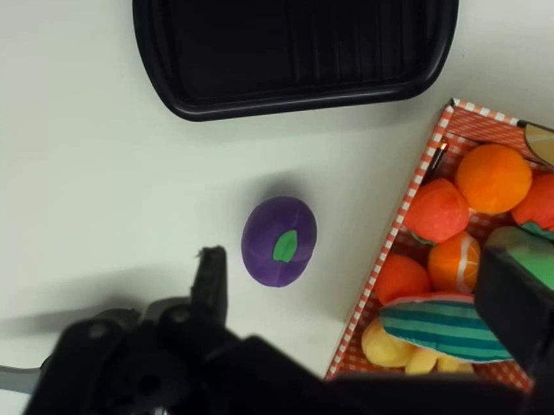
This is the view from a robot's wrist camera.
1. What's the range from the camera to point 91,13?
Approx. 41.6 cm.
2. Could you work out the distance between the watermelon plushie at 444,328 and point 35,285?
Approx. 41.1 cm.
3. how far away is the watermelon plushie at 444,328 from the camera in this shot
Approx. 36.9 cm.
4. What's nearer the camera in this picture, point 508,362 or point 35,285?
Point 508,362.
